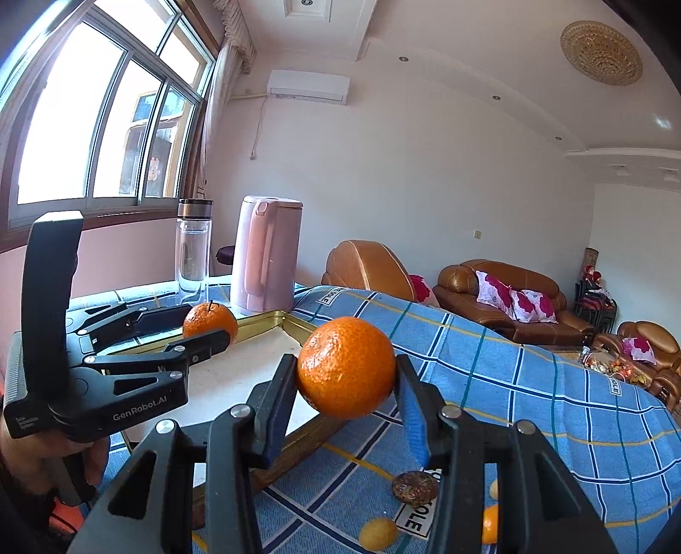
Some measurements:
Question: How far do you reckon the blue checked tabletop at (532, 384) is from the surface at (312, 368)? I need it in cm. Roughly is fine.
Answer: 40 cm.

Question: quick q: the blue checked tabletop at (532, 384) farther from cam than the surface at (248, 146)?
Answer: No.

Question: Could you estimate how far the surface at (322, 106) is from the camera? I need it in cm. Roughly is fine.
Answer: 211 cm.

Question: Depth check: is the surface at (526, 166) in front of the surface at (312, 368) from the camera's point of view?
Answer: No.

